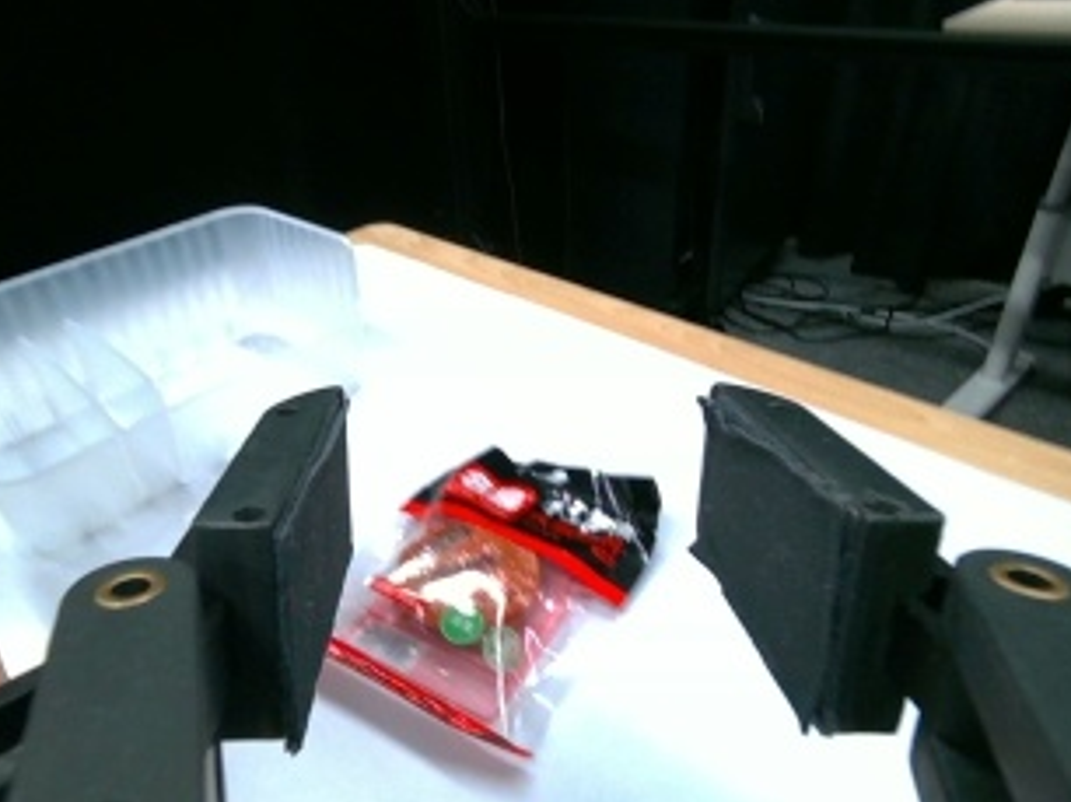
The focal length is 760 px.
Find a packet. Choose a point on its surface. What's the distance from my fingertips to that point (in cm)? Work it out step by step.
Where the fingertips would meet: pixel (521, 433), depth ≈ 11.2 cm
Packet: pixel (509, 562), depth ≈ 32.2 cm
Ahead = object depth - fingertip depth = 32.2 - 11.2 = 21.0 cm
Right of the fingertips ≈ 1.2 cm
Down from the fingertips ≈ 6.7 cm
Total distance = √(ahead² + right² + down²) = √(21.0² + 1.2² + 6.7²) = 22.1 cm
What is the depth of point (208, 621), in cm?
6.7
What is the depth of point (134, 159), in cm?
119.9
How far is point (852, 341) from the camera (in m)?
1.813
